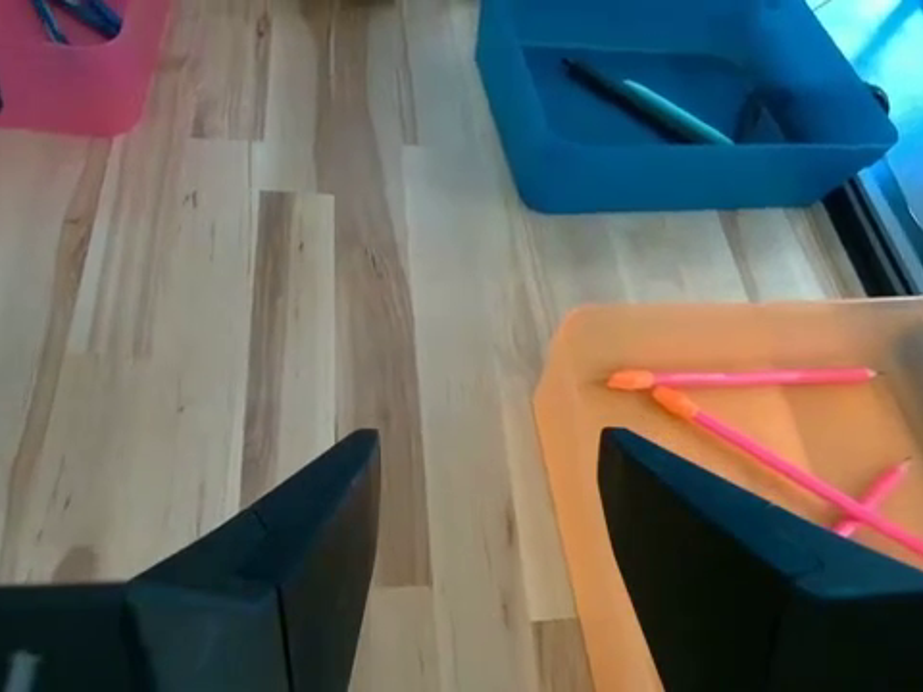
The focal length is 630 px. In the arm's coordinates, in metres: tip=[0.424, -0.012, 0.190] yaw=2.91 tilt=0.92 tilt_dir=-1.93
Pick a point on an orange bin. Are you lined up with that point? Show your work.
Orange bin: pixel (629, 581)
Spot straight below the gripper: (387, 618)
Error right in the picture ≈ 0.017 m
Error up in the picture ≈ -0.022 m (as if seen from straight overhead; perspective puts the point's pixel above the landing spot)
Picture right, in the arm's axes = (cos(yaw), sin(yaw)) = (cos(2.91), sin(2.91)) = (-0.973, 0.230)
Picture up, in the arm's axes = (-sin(yaw), cos(yaw)) = (-0.230, -0.973)
Move = error right × picture right + error up × picture up = 0.017 × (-0.973, 0.230) + (-0.022) × (-0.230, -0.973) = (-0.011, 0.025) m
Goal = tip + move = (0.424, -0.012) + (-0.011, 0.025) = (0.413, 0.013) m
Distance to move = √((-0.011)² + 0.025²) = 0.027 m
Lined up (within 0.02 m)? 0.027 ≥ 0.02, so no
